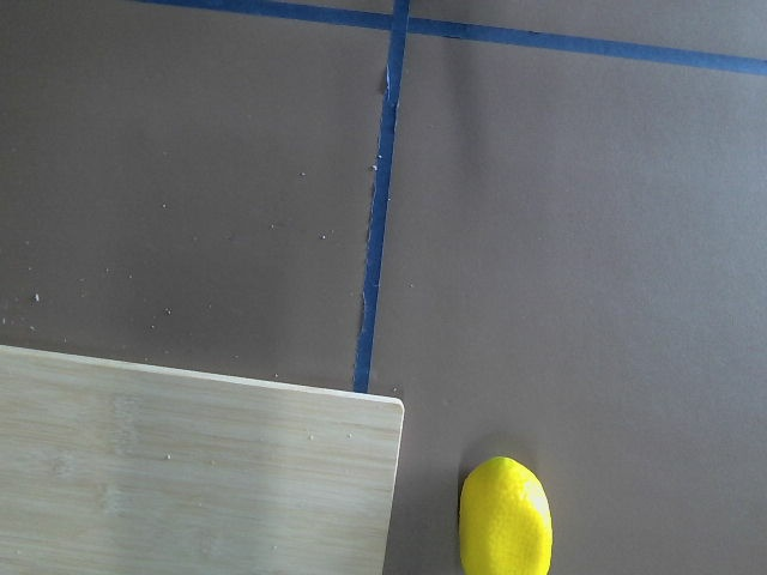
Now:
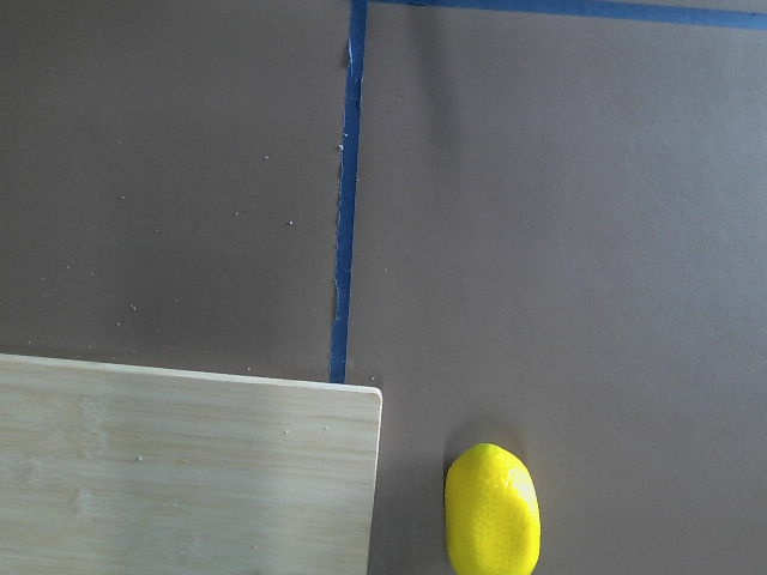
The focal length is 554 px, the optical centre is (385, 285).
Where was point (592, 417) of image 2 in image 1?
[602, 435]
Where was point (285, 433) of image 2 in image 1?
[310, 438]
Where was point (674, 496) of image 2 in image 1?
[677, 515]
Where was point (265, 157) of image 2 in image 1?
[302, 174]
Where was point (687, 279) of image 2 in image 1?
[696, 308]
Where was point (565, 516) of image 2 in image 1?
[573, 530]
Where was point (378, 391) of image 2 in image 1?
[400, 402]
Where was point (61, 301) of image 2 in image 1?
[99, 302]
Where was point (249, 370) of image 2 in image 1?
[277, 377]
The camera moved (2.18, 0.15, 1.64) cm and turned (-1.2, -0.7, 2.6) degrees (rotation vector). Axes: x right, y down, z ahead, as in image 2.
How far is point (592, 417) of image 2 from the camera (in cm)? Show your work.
Same point in image 1: (602, 435)
Lens distortion: small
Without the rotation = (602, 435) rotated by (1.2, 0.7, -2.6) degrees = (615, 413)
Parallax in x = 615 − 592 = 23 px
Pixels from centre = 615 − 385 = 230 px
Depth = (focal length × move right − pixels from centre × move ahead) / parallax = (554 × 2.18 − 230 × 1.64) / 23 = (1207.72 − 377.2) / 23 = 830.52 / 23 = 36.1 cm
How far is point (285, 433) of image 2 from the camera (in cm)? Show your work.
Same point in image 1: (310, 438)
Lens distortion: small
Without the rotation = (310, 438) rotated by (1.2, 0.7, -2.6) degrees = (324, 428)
Parallax in x = 324 − 285 = 39 px
Pixels from centre = 324 − 385 = -61 px
Depth = (focal length × move right − pixels from centre × move ahead) / parallax = (554 × 2.18 − (-61) × 1.64) / 39 = (1207.72 − (-100.04)) / 39 = 1307.76 / 39 = 33.5 cm
